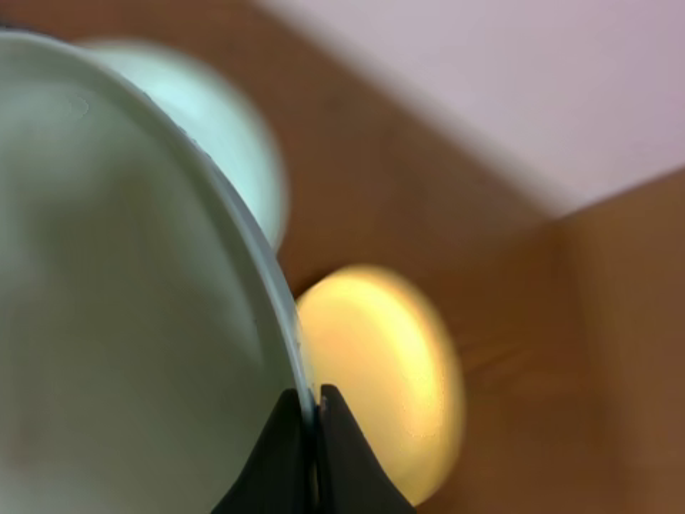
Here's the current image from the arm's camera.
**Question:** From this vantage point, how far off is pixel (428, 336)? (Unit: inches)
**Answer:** 17.0 in

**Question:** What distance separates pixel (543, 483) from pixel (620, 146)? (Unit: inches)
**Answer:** 19.6 in

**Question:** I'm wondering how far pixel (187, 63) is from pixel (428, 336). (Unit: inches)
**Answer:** 12.3 in

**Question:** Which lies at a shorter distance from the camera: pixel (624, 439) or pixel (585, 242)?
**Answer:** pixel (624, 439)

